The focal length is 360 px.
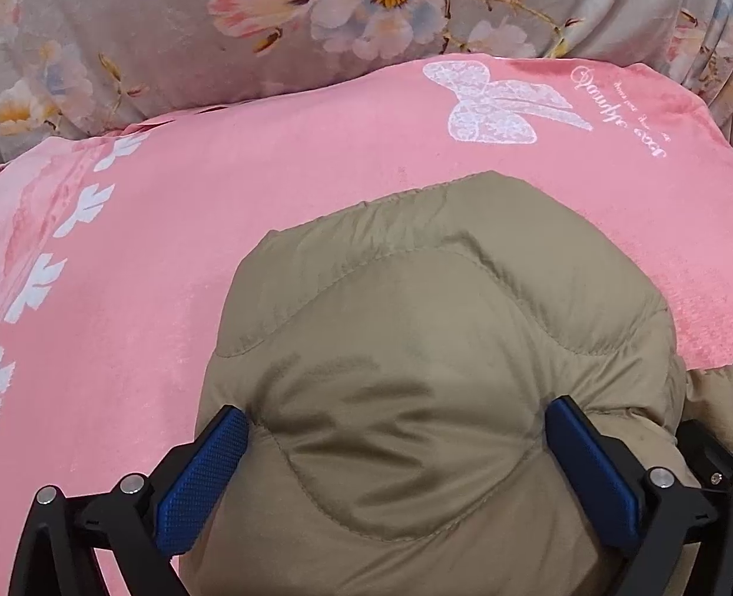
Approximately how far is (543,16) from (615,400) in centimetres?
65.8

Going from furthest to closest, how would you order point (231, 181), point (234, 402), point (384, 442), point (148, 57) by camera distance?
1. point (148, 57)
2. point (231, 181)
3. point (234, 402)
4. point (384, 442)

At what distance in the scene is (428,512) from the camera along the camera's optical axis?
0.082 m

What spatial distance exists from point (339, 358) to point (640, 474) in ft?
0.281

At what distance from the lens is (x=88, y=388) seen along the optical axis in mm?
222

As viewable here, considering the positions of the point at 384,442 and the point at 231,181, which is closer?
the point at 384,442

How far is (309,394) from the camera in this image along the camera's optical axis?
0.101 meters

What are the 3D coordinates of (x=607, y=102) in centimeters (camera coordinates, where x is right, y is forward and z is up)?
(40.0, 44.6, 33.4)

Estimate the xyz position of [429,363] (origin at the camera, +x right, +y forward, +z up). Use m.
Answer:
(0.017, 0.095, -0.018)

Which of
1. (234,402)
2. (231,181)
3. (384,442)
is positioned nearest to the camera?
(384,442)

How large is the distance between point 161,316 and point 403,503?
0.829ft

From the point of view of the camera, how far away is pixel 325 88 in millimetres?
513

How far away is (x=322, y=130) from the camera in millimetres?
400

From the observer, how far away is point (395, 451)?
8.8 centimetres

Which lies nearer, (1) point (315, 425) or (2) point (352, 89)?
(1) point (315, 425)

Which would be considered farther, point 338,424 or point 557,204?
point 557,204

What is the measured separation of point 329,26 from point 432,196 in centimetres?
49.4

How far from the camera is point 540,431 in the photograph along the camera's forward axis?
0.098 meters

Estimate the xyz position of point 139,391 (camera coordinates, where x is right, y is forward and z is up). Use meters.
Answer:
(-0.164, 0.216, -0.066)

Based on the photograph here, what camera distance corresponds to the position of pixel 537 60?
1.600ft

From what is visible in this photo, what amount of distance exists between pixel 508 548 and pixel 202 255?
30.9 centimetres

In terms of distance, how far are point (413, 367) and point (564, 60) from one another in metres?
0.675

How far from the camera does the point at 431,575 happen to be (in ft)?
0.233
